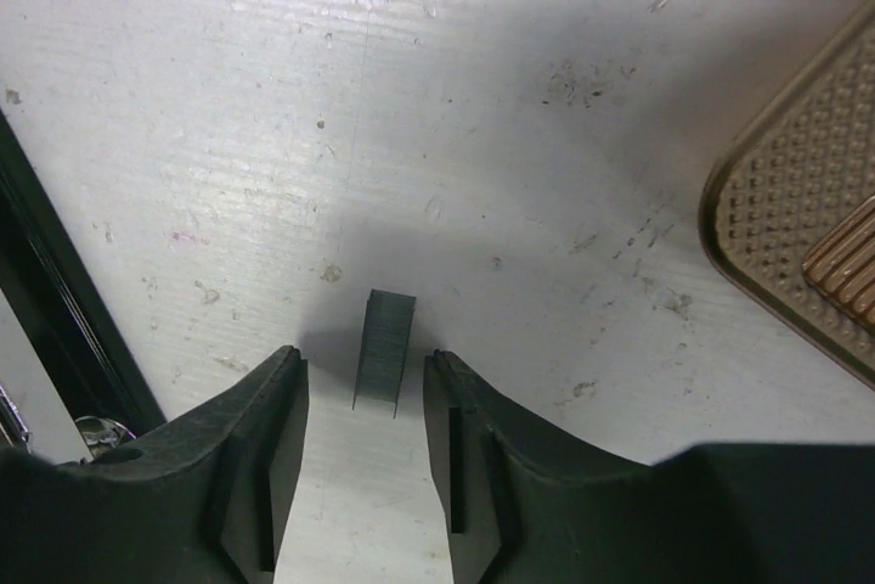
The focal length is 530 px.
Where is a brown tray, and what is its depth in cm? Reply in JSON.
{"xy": [806, 164], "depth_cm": 7.3}
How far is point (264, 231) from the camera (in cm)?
14.2
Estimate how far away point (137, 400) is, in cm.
16.5
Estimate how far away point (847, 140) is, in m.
0.072
